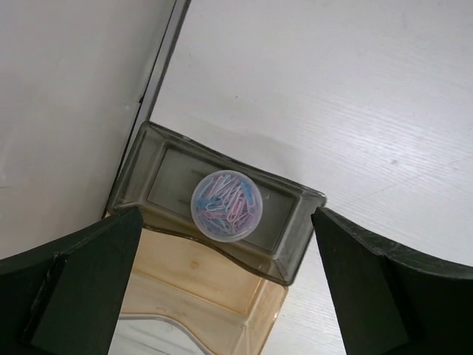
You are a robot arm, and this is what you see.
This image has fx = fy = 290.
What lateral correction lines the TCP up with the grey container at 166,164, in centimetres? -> left by 6.6
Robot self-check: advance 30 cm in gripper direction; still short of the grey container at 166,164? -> Nope.
